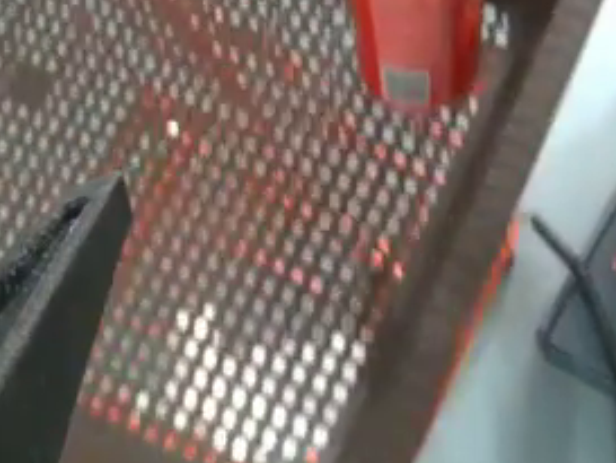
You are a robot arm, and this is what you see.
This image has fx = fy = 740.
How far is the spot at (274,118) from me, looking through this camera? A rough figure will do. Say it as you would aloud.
Sixteen inches.
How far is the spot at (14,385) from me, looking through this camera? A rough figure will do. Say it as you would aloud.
Three inches.
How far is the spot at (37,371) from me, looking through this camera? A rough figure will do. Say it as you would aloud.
Four inches.
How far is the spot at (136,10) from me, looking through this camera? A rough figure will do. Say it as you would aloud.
Seventeen inches.
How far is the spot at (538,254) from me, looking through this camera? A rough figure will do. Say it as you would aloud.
Forty-three inches.
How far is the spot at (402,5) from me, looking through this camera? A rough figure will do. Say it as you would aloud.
Twelve inches.
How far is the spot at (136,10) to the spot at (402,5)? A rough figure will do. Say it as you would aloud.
Eight inches.
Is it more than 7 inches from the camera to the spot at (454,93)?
Yes.
